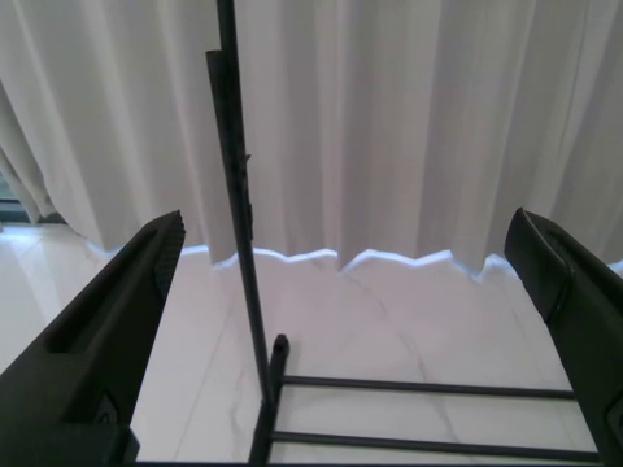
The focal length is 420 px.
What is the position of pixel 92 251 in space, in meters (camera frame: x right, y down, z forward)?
(-0.760, 0.062, 1.464)

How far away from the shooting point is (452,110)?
44.54 inches

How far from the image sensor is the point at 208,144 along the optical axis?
4.034 feet

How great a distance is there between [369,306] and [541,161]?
0.626m

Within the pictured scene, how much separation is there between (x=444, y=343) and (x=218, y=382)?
576 millimetres

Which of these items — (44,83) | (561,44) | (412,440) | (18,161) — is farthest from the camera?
(18,161)

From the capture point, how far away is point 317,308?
1.211 meters

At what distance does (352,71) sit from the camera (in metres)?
1.088

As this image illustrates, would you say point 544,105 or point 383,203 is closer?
point 544,105

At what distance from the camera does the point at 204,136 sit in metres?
1.219

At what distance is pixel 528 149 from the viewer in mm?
1149

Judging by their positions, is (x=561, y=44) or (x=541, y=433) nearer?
(x=541, y=433)

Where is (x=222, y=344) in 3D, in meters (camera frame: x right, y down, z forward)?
(-0.229, 0.290, 1.097)

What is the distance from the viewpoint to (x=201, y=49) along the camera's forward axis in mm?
1099

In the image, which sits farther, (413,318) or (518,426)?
(413,318)

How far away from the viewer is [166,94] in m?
1.185

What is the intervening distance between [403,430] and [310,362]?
269 mm

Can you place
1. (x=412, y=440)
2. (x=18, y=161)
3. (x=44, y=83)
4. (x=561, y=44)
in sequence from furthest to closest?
(x=18, y=161) → (x=44, y=83) → (x=561, y=44) → (x=412, y=440)

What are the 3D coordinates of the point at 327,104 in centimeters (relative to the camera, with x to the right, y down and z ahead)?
(4.6, -35.1, 114.8)

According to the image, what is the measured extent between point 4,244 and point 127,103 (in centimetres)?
77.3

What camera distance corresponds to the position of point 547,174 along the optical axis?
116.4 cm

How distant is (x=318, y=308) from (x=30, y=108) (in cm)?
107.4

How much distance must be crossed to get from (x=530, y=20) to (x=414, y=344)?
32.89 inches
